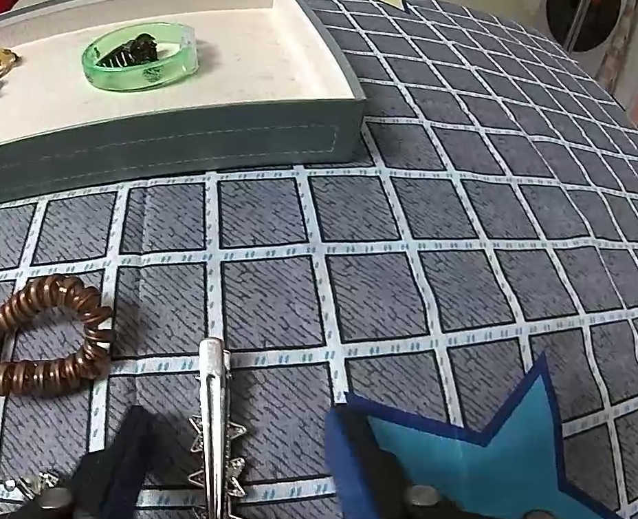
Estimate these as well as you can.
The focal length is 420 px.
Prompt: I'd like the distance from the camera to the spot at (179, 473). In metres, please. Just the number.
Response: 0.107

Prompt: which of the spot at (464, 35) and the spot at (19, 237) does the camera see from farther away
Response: spot at (464, 35)

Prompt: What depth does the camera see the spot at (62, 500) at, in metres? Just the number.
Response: 0.057

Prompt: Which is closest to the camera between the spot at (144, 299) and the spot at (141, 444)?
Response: spot at (141, 444)

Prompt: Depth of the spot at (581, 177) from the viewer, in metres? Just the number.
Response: 0.235

